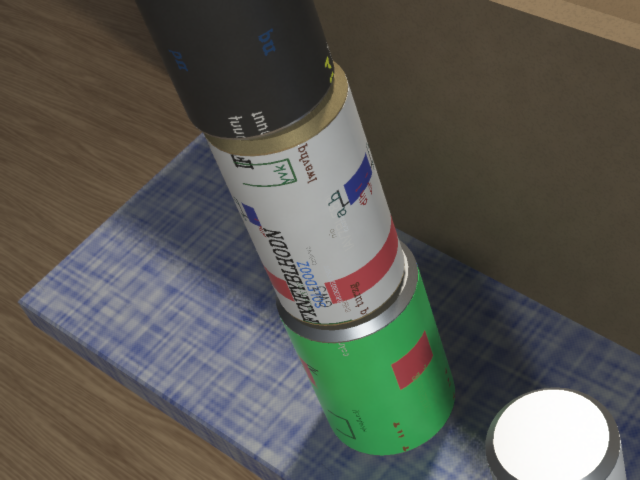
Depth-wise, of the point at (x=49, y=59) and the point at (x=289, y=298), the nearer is the point at (x=289, y=298).
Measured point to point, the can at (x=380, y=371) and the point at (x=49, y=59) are 237 cm apart.
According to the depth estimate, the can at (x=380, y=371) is 57 cm from the camera.
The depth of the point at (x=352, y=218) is 51 cm.
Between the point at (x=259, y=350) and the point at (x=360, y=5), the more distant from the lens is the point at (x=259, y=350).
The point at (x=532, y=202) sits 60 cm from the camera.
